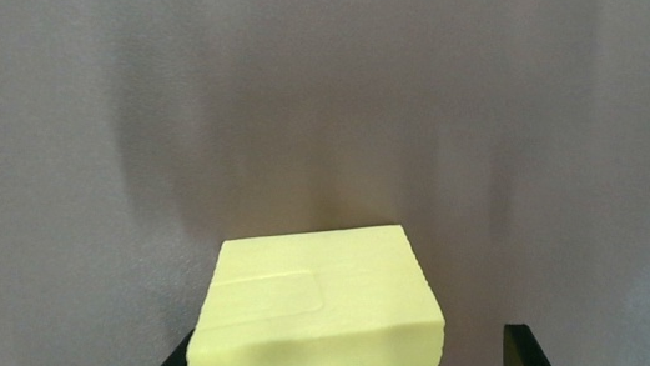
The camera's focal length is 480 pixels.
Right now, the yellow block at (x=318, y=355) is 6 cm from the gripper tips.
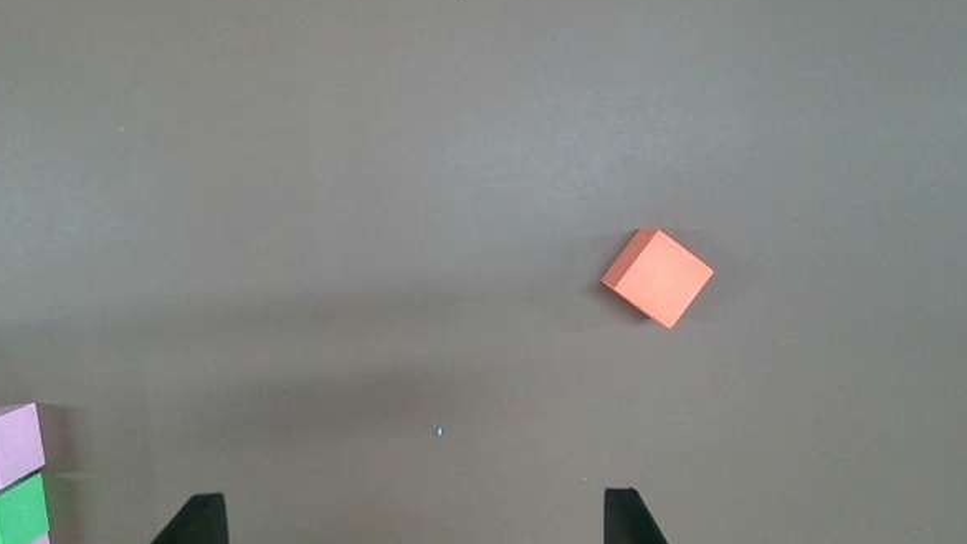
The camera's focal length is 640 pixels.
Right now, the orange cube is 41 cm from the gripper tips.
